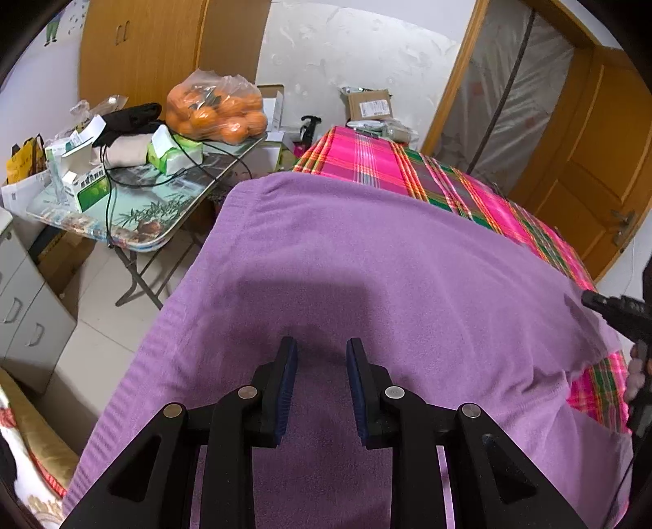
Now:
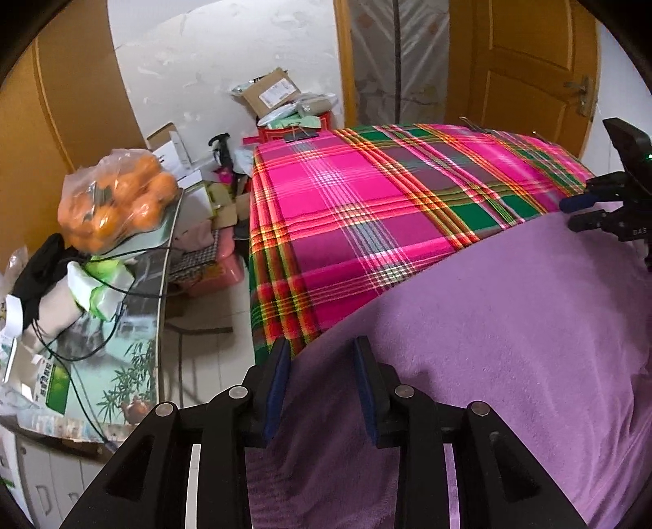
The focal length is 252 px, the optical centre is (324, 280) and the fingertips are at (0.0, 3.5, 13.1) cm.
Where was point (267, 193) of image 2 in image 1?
[325, 144]
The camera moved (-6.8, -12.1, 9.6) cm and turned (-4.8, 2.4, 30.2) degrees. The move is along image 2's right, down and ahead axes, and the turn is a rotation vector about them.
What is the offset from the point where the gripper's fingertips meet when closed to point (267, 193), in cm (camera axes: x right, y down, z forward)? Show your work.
Same point in image 1: (325, 144)
Lens distortion: too large to triangulate
Estimated depth ≈ 23.8 cm
Right of the camera ≈ -5.8 cm
Down from the camera ≈ -8.8 cm
Offset = (right, down, depth) - fingertips = (-5.8, -8.8, 23.8) - (0.0, 3.5, 13.1) = (-5.8, -12.3, 10.7) cm
Between the fingers? no
